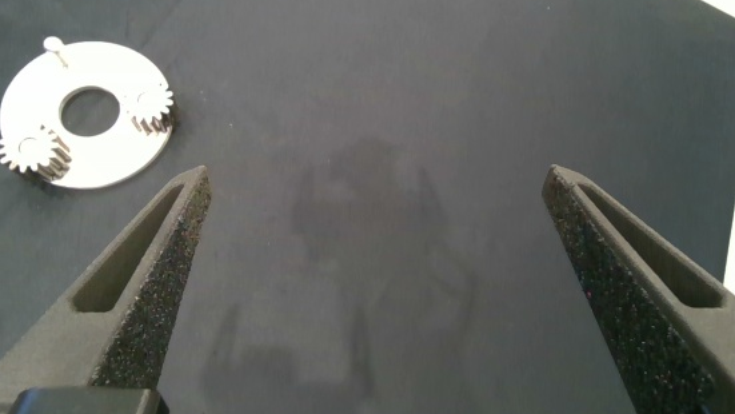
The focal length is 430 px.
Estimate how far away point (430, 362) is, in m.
0.361
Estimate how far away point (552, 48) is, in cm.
48.1
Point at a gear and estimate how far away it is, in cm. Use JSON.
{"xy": [35, 151], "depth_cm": 32.9}
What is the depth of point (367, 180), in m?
0.401
